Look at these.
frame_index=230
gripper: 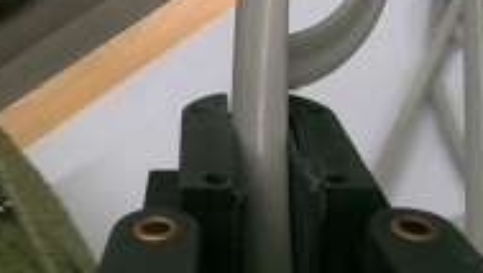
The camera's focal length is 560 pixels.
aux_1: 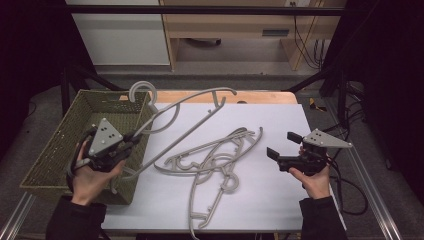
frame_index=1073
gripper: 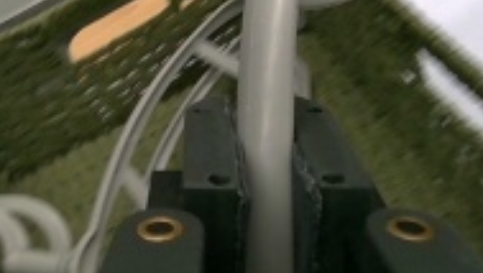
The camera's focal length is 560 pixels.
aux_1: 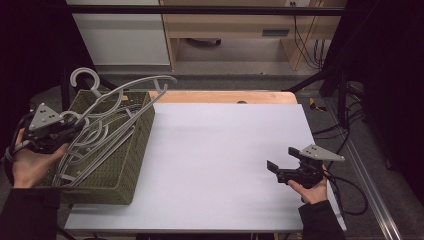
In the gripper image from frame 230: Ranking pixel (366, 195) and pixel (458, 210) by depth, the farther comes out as pixel (458, 210).
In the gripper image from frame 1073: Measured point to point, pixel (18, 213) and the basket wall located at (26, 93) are 10.2 cm apart.
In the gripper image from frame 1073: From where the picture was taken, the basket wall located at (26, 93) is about 35.8 cm away.
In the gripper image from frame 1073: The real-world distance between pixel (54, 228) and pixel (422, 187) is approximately 20.4 cm.
